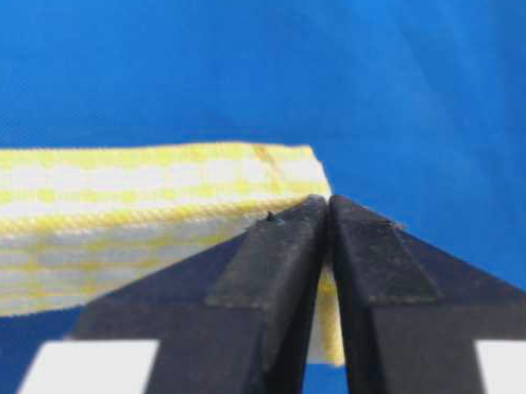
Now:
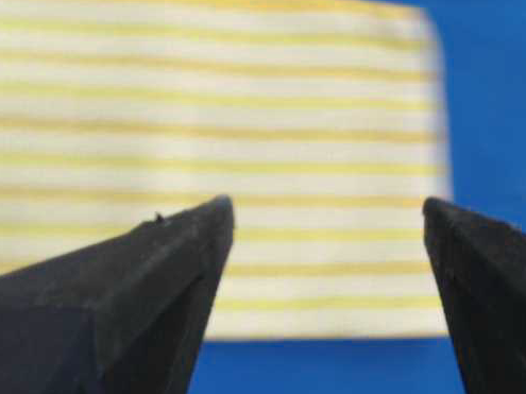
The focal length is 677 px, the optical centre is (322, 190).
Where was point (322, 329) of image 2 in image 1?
out of view
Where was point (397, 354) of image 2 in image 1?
out of view
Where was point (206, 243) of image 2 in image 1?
on the gripper
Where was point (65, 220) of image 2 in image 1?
out of view
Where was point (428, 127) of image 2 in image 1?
hidden
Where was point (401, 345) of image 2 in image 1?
out of view
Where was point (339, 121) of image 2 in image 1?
hidden
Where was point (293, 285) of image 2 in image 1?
out of view
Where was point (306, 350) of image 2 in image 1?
out of view
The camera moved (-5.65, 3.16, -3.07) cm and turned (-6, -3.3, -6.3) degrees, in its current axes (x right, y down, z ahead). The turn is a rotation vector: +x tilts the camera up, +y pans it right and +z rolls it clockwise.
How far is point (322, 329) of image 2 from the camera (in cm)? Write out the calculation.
Same point in image 1: out of view, so can't triangulate
Depth ≈ 25.5 cm
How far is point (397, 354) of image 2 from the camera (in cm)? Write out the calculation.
Same point in image 1: out of view, so can't triangulate
Depth ≈ 26.1 cm
